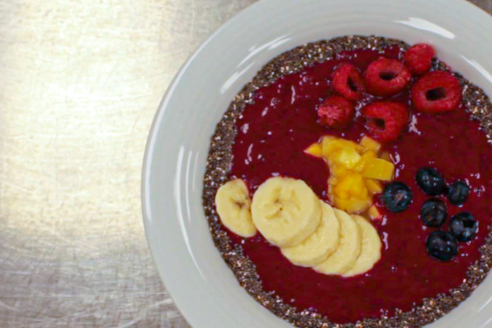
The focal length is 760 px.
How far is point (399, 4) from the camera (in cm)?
37.0
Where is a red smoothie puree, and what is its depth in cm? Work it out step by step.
Location: (397, 231)
Endpoints: (253, 104), (464, 275)
Size in pixels = sqrt((464 - 253)**2 + (275 - 104)**2) = 272 px
True size ~ 13.5 cm
Depth = focal length * true size / size in pixels = 760 * 13.5 / 272 = 37.7 cm
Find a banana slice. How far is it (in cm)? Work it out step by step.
Location: (285, 211)
Endpoints: (259, 187), (311, 233)
Size in pixels = sqrt((311 - 259)**2 + (233 - 187)**2) = 69 px
True size ~ 3.3 cm
Depth = focal length * true size / size in pixels = 760 * 3.3 / 69 = 36.3 cm
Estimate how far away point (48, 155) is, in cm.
41.2
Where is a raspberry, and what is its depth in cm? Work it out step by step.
Location: (436, 92)
Endpoints: (411, 97), (461, 88)
Size in pixels = sqrt((461 - 411)**2 + (97 - 88)**2) = 51 px
True size ~ 2.5 cm
Depth = focal length * true size / size in pixels = 760 * 2.5 / 51 = 37.3 cm
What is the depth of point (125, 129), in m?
0.411
